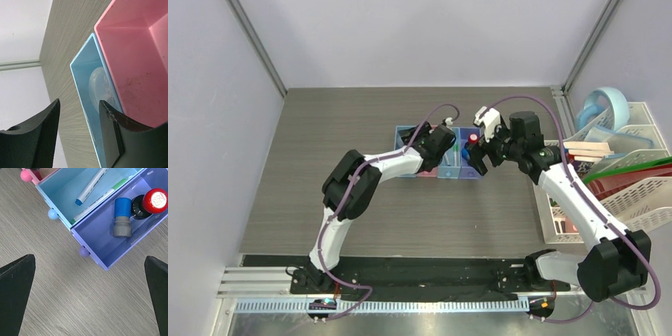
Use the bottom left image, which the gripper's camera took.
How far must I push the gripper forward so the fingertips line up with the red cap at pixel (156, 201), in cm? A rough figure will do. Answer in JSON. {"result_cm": 13}
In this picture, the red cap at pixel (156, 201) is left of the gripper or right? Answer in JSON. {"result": "right"}
